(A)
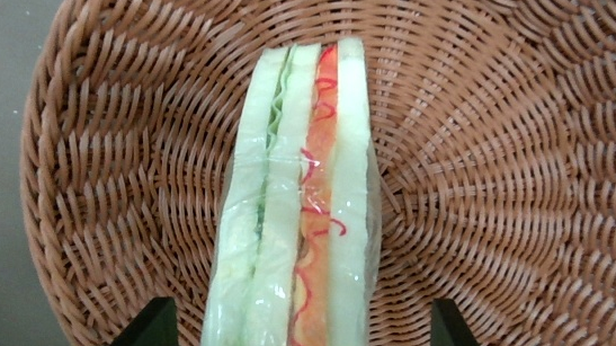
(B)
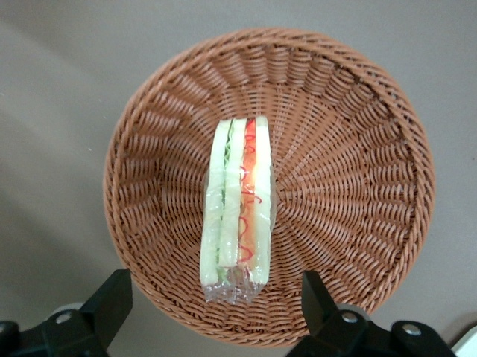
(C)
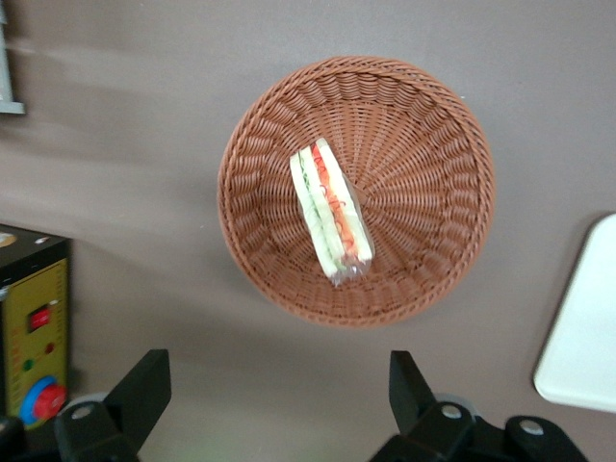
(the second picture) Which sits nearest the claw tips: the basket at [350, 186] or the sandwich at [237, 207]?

The sandwich

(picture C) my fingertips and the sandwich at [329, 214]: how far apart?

Around 21.1 cm

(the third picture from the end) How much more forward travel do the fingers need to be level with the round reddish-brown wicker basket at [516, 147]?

Around 5.5 cm

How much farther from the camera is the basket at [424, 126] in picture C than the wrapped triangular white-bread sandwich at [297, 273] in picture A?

27.6 cm

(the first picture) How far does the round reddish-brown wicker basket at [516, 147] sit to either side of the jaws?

9.7 cm to the right

